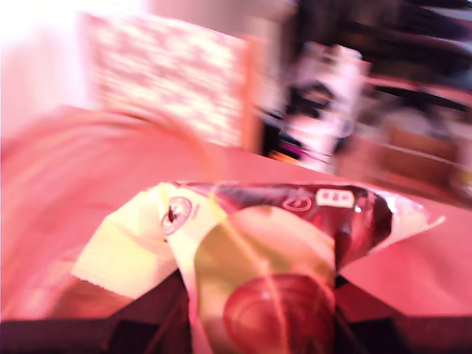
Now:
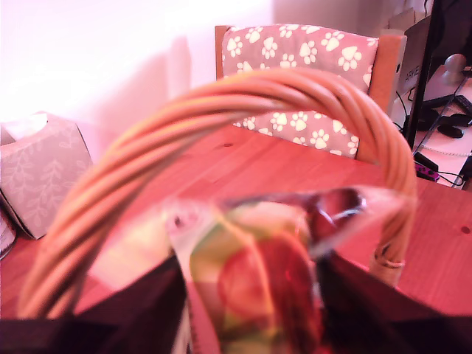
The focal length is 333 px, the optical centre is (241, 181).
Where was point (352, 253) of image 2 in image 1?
hidden
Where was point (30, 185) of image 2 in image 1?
out of view
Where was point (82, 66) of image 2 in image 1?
out of view
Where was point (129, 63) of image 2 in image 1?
out of view
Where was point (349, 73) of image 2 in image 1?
[221, 71]
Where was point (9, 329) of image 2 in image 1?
on the gripper
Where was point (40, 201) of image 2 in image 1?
out of view
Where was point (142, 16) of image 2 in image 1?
out of view
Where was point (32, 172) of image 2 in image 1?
out of view
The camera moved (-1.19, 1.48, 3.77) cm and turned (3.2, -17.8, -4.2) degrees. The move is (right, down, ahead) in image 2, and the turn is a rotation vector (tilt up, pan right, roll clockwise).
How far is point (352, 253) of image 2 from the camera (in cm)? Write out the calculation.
Match in image 1: hidden, so can't triangulate
Estimated depth ≈ 36.2 cm
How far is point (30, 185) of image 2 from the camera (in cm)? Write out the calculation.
Match in image 1: out of view, so can't triangulate
Estimated depth ≈ 42.2 cm
